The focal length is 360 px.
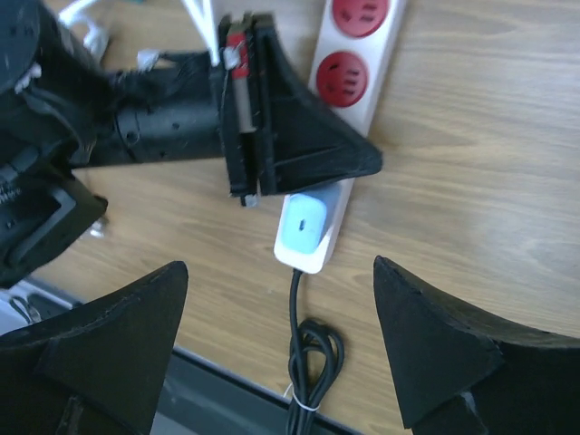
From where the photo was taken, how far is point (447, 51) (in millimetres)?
235

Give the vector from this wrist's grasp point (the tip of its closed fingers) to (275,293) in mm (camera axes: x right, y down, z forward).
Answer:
(-11, 54, 210)

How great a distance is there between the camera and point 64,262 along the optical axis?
47.4 centimetres

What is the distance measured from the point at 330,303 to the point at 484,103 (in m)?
0.21

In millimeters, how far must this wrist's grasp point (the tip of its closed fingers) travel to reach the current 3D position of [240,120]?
81

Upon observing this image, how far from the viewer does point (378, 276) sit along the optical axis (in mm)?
138

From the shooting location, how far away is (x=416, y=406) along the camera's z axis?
0.320 ft

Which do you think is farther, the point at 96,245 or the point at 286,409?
the point at 96,245

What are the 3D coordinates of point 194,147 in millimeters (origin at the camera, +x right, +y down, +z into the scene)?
(-54, -40, 197)

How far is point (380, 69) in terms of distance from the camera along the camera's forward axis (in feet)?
0.76

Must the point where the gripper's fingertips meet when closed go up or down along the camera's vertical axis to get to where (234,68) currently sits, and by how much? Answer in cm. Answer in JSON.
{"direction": "up", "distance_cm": 9.1}

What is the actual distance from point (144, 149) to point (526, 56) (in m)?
0.24

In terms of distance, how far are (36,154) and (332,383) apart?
311mm

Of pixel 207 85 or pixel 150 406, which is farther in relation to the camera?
pixel 207 85

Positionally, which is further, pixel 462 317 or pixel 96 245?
pixel 96 245

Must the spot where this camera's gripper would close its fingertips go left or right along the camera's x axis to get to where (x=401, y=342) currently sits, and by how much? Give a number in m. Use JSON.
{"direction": "right", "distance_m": 0.039}

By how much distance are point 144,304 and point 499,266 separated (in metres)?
0.26

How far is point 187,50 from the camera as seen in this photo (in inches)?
11.95

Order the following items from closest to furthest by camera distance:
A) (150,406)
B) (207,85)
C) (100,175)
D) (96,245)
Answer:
(150,406) → (207,85) → (100,175) → (96,245)

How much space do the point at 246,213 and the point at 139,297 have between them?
23.6 centimetres

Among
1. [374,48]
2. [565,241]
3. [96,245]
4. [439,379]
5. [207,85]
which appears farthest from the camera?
[96,245]

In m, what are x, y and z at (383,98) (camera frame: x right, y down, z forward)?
(0.067, -0.089, 0.260)

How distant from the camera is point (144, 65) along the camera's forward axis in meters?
0.19

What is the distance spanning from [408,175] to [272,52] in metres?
0.15

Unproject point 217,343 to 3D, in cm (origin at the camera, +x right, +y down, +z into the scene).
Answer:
(-8.7, 14.3, 41.6)

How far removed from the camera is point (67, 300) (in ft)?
1.63

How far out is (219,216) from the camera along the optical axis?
35.2 cm
